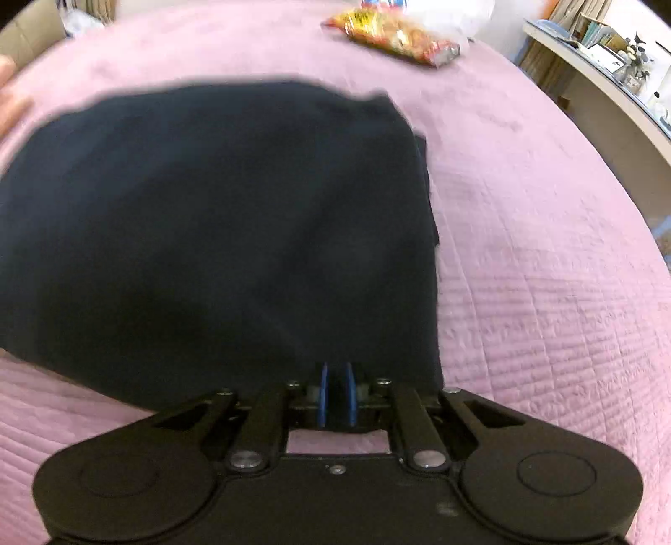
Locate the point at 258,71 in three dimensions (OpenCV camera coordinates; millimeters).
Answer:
(-142, -380, 422)

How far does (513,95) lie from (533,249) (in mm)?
561

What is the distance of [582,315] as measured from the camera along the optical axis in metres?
0.301

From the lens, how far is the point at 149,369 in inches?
5.45

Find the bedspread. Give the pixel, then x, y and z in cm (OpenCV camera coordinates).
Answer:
(544, 259), at (24.7, -4.3, 32.7)

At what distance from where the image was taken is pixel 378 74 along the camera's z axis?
1.550 feet

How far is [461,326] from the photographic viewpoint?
10.44 inches

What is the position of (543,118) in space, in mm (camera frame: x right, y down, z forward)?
(499, -437, 573)

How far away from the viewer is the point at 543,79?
1.408 m

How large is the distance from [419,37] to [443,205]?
0.484 meters

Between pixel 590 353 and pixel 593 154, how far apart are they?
658 mm

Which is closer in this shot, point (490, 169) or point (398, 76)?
point (490, 169)

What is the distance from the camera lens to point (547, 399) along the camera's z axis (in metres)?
0.245

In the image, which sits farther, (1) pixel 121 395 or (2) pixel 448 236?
(2) pixel 448 236

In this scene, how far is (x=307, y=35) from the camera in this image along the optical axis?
54.5 centimetres

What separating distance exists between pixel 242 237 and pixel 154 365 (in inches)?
3.33

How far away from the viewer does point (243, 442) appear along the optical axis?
2.47 inches

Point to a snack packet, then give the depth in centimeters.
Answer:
(394, 38), 48.0 centimeters

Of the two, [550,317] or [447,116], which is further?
[447,116]
